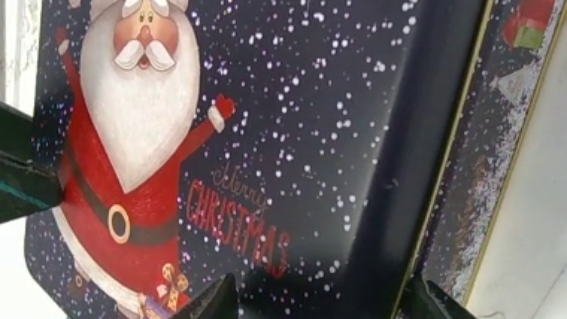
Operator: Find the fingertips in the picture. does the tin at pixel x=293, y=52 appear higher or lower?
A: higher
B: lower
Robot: A
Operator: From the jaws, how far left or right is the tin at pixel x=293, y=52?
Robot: Left: 6 mm.
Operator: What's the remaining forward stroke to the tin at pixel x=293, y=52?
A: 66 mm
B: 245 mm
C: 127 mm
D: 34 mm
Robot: D
